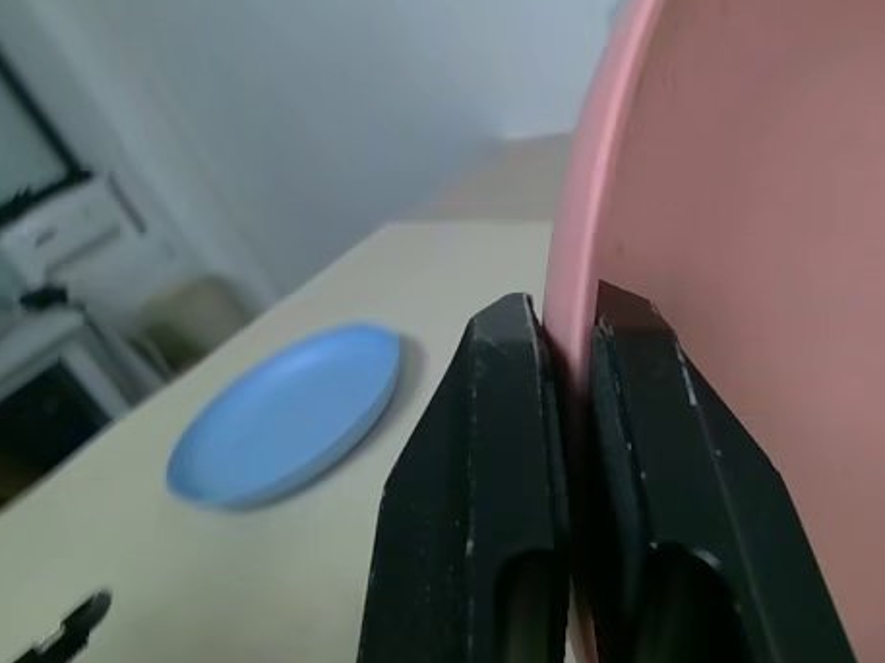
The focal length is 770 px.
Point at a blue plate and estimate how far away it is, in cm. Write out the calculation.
Position in the image: (223, 448)
Edges: (178, 493), (400, 345)
Apparent size = √((400 − 178)² + (493 − 345)²) = 267 px
Actual size ≈ 18.9 cm
Distance = focal length × actual size / apparent size = 770 × 18.9 / 267 = 54.5 cm
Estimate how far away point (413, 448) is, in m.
0.068
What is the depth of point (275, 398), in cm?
63.4
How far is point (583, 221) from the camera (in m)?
0.081
